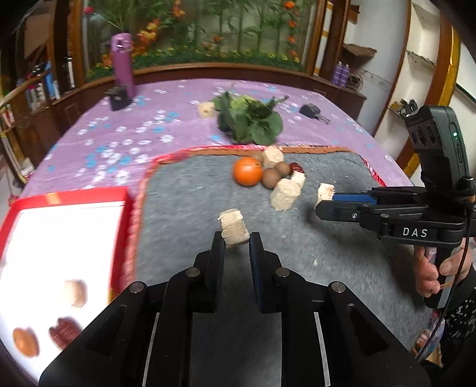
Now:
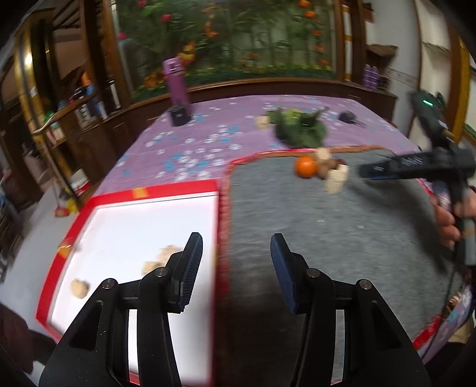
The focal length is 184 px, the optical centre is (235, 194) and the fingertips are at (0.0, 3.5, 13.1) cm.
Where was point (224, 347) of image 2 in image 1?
out of view
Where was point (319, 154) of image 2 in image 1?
[268, 155]
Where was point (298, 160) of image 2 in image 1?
[239, 162]
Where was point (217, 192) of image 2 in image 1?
[127, 202]
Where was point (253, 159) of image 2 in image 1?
[182, 157]
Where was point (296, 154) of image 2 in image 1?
[237, 152]
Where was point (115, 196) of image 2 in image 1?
[33, 200]
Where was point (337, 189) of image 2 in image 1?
[287, 205]
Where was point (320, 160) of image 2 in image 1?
[268, 163]
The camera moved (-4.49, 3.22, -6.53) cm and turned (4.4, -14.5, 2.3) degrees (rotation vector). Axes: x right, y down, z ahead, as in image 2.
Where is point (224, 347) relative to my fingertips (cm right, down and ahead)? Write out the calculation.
Same point in image 1: out of view, so can't triangulate
Depth ≈ 12.2 cm
Right of the camera ≈ -1.0 cm
Down from the camera ≈ 13.7 cm
Offset = (right, down, depth) − fingertips = (-1.0, 13.7, 12.2) − (0.0, 3.5, 13.1) = (-1.0, 10.2, -0.9) cm
Between the fingers? no
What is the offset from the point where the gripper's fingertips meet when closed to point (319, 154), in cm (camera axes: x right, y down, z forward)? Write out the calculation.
Same point in image 1: (268, 155)
Lens distortion: too large to triangulate
Depth ≈ 29.8 cm
Right of the camera ≈ 15.0 cm
Down from the camera ≈ -7.1 cm
Offset = (right, down, depth) − fingertips = (15.0, -7.1, 29.8) − (0.0, 3.5, 13.1) = (15.0, -10.6, 16.7) cm
Between the fingers? no
